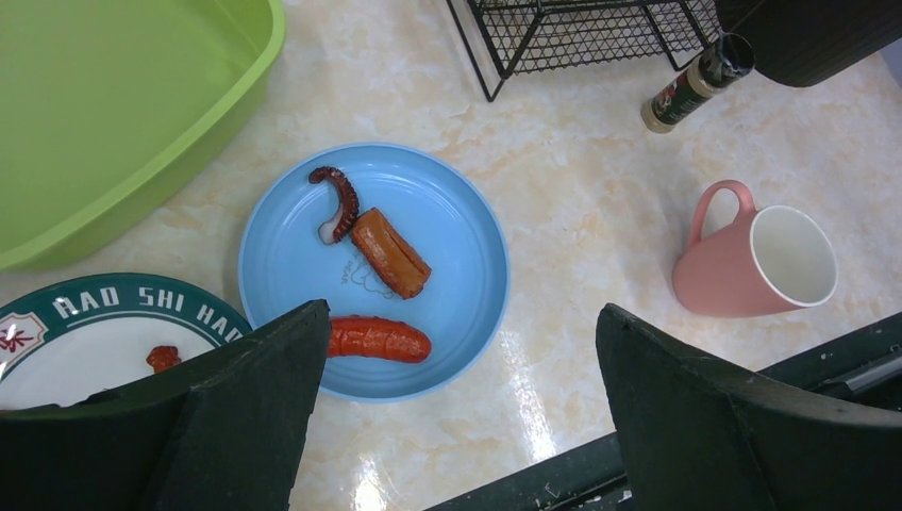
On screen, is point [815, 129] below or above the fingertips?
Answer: Point [815, 129] appears above the fingertips in the shot.
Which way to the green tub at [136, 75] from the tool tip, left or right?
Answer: Left.
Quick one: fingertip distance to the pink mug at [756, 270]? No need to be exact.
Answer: roughly 29 cm
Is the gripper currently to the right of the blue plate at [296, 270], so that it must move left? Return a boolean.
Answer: true
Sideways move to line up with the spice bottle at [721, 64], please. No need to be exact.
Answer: Probably 23 cm right.
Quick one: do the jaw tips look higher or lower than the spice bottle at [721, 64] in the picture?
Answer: In the picture, the jaw tips appear lower than the spice bottle at [721, 64].
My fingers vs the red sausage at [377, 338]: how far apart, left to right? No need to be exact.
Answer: Best guess: 6 cm left.
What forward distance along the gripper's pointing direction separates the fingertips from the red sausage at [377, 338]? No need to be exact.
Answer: 8 cm or so.
